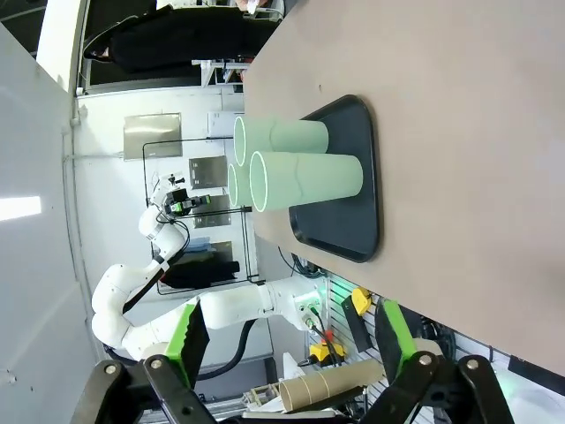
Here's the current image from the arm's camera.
Adding atmospheric haze in post, where far objects fade toward gray, which of the mint-green cup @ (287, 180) or the cardboard tube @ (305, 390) would keep more of its original color?
A) the cardboard tube
B) the mint-green cup
-> B)
Assuming they are the same real size, which would fill more of this camera's frame, the mint-green cup or the cardboard tube?
A) the mint-green cup
B) the cardboard tube
-> A)
